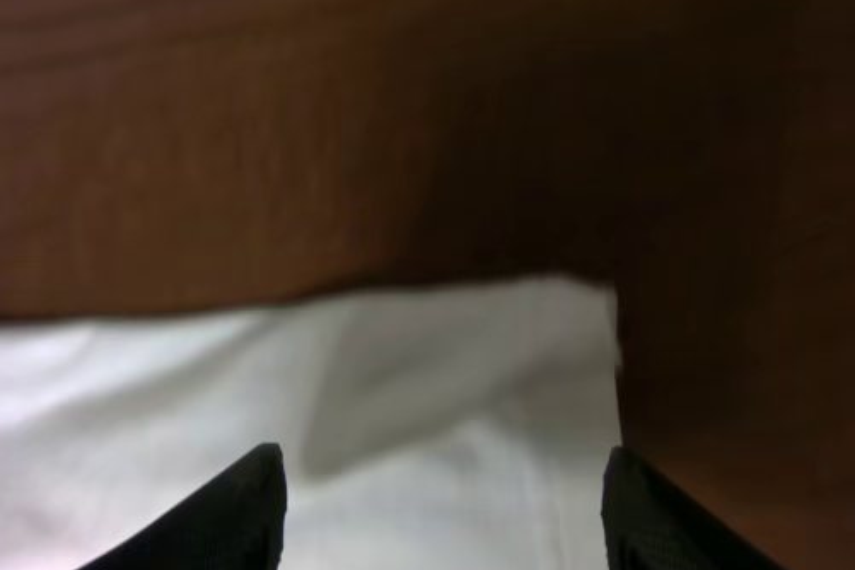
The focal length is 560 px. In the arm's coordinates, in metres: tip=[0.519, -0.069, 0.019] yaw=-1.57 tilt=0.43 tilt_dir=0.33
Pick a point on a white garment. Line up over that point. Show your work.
White garment: at (429, 395)
Where the gripper would land: (461, 445)
Error right in the picture ≈ -0.008 m
Error up in the picture ≈ 0.011 m
Picture right, in the arm's axes = (cos(yaw), sin(yaw)) = (cos(-1.57), sin(-1.57)) = (0.001, -1.000)
Picture up, in the arm's axes = (-sin(yaw), cos(yaw)) = (1.000, 0.001)
Move = error right × picture right + error up × picture up = -0.008 × (0.001, -1.000) + 0.011 × (1.000, 0.001) = (0.011, 0.008) m
New position = tip + move = (0.519, -0.069) + (0.011, 0.008) = (0.530, -0.061) m
Distance to move = √(0.011² + 0.008²) = 0.014 m
Lined up before moving (within 0.02 m)? 0.014 < 0.02, so yes
